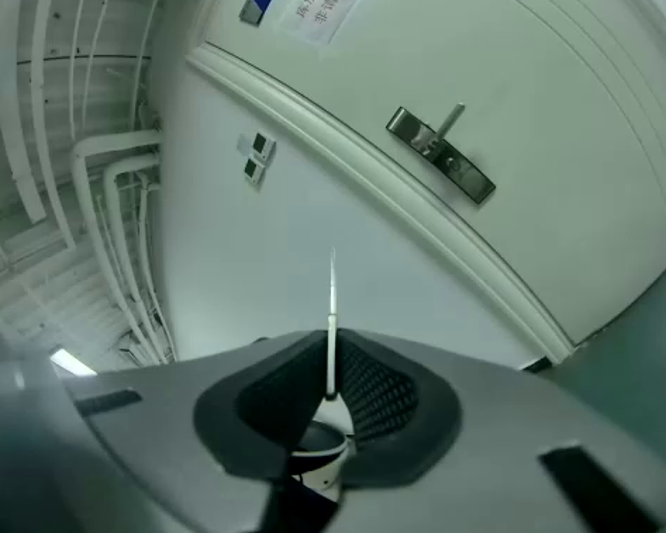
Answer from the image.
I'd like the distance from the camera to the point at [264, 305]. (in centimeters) 112.4 centimeters
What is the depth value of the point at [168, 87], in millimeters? 691 millimeters
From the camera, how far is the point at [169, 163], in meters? 0.944 meters
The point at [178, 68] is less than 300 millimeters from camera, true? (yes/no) no
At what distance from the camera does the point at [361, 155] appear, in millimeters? 544 millimeters
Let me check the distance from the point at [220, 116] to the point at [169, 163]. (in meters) 0.557 meters
